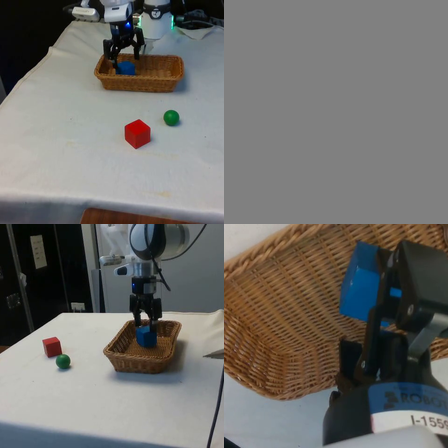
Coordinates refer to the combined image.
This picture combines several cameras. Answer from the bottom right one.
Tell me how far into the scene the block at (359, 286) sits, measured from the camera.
Approximately 9.4 in.

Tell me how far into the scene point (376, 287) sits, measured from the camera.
Approximately 9.3 in.

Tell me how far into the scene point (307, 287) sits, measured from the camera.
Approximately 12.2 in.

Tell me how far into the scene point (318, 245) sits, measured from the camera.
Approximately 10.9 in.

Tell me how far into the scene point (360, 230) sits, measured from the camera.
Approximately 10.5 in.

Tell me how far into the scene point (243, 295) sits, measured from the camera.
Approximately 12.5 in.

